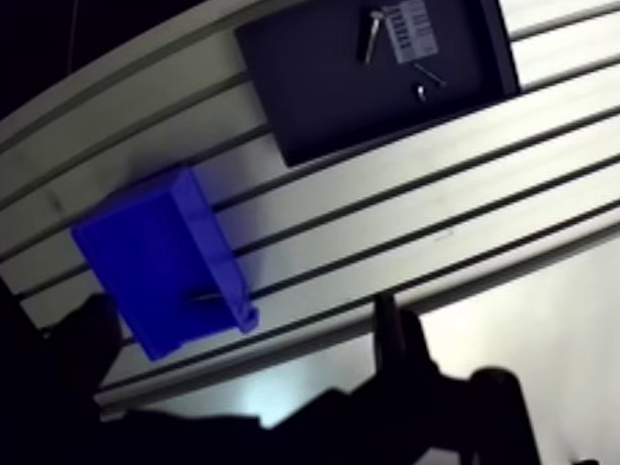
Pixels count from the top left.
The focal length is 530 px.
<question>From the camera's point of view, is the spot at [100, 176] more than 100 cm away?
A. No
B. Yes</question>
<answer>A.</answer>
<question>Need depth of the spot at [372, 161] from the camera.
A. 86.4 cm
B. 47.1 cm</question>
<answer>B.</answer>
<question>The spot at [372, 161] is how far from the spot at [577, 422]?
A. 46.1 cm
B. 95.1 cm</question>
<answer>A.</answer>
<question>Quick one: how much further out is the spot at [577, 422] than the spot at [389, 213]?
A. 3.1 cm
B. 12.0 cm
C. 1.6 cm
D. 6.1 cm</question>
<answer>B.</answer>
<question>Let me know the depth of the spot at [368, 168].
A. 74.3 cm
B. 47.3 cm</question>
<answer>B.</answer>
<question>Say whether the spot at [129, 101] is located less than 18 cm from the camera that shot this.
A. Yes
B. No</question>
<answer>B.</answer>
